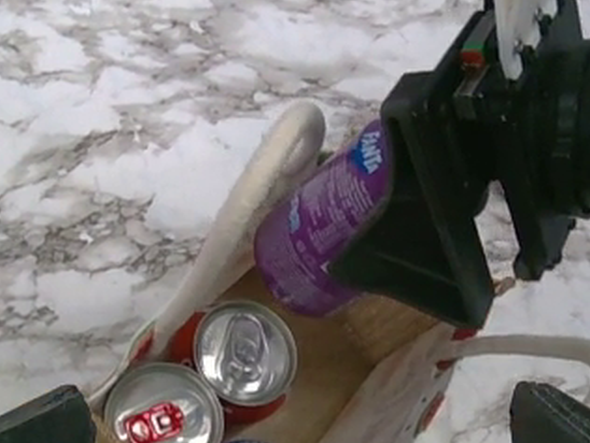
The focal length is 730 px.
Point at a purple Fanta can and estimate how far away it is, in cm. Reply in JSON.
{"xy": [310, 228], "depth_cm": 33.3}
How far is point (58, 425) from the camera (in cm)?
13.1
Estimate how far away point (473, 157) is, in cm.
24.6
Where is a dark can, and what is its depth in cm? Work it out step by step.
Pixel: (239, 344)
Endpoints: (207, 312), (281, 406)
Apparent size = √((281 - 207)² + (406 - 312)²) = 120 px
True size ≈ 5.9 cm
Depth = focal length · true size / apparent size = 730 · 5.9 / 120 = 35.9 cm
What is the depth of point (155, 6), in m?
0.555
